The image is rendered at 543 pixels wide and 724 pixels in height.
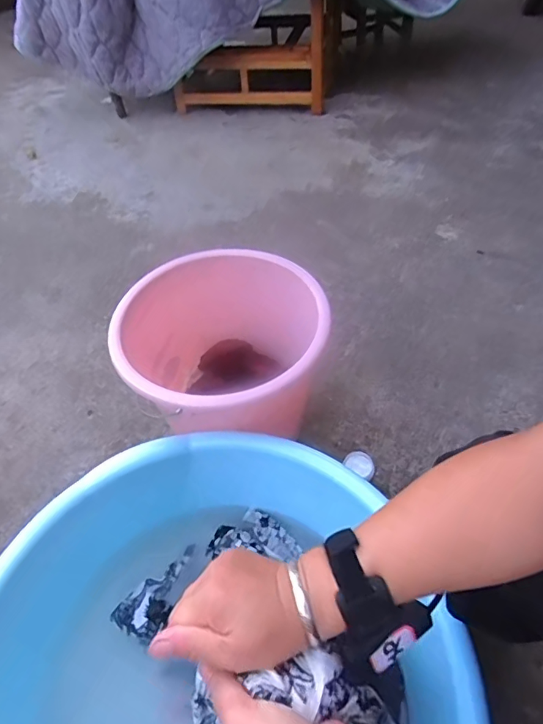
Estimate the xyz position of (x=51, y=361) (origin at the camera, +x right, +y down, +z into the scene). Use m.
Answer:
(-0.505, -0.002, 1.075)

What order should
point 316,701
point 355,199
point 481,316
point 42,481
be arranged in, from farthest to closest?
point 355,199 > point 481,316 > point 42,481 > point 316,701

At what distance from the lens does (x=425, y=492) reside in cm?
33.3

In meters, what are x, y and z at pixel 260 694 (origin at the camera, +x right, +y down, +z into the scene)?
(-0.007, 0.211, 0.306)

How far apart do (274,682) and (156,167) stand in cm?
153.2

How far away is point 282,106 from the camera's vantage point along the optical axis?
175.2 cm

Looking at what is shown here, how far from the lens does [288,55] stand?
1647mm

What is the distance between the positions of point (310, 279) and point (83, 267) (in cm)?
77.7

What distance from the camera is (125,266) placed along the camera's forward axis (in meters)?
1.25

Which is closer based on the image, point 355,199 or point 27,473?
point 27,473

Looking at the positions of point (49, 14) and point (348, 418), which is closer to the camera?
point (348, 418)

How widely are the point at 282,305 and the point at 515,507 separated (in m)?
0.59

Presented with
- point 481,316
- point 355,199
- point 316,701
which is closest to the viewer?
point 316,701

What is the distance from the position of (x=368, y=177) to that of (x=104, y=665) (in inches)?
55.94

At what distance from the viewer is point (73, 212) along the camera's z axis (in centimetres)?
142.2

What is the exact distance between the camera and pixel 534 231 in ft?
3.98

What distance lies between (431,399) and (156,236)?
0.86 metres

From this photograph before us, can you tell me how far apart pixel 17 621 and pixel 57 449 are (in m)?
0.38

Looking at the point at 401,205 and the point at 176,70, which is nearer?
the point at 401,205

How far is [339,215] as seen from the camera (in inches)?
50.92

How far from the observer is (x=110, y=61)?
1663 mm

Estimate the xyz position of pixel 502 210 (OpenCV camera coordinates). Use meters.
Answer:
(0.634, -0.416, 1.267)

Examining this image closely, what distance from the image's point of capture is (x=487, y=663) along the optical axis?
0.68 metres
